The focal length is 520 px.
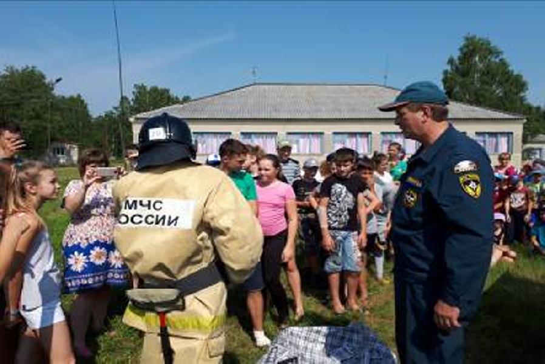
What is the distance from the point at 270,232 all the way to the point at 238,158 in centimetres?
89

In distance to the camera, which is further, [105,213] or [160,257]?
[105,213]

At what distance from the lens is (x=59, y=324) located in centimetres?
353

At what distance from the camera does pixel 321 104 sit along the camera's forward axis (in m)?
35.2

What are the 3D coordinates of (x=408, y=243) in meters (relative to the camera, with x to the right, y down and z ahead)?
(0.77, 0.35, 2.94)

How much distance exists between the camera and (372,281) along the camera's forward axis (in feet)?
23.9

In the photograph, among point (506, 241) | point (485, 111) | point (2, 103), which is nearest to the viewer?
point (506, 241)

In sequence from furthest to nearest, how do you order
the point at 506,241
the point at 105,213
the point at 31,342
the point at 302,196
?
the point at 506,241 → the point at 302,196 → the point at 105,213 → the point at 31,342

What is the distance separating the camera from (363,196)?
19.6ft

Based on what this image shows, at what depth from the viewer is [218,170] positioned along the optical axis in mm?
2791

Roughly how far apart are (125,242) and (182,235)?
0.34 meters

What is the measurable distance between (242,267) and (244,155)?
2.39 m

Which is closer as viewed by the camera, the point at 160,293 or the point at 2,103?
the point at 160,293

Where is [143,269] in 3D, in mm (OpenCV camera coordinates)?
(-668, 454, 2670)

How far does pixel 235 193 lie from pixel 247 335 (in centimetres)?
301

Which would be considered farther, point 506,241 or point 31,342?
point 506,241

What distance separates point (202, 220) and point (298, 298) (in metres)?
3.34

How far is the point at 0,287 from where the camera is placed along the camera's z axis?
366 centimetres

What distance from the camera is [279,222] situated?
532 cm

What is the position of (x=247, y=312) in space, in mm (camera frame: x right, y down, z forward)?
(-292, 1519, 5984)

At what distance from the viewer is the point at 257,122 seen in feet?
105

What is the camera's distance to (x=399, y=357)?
3131 mm

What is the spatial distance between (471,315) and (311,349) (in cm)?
161
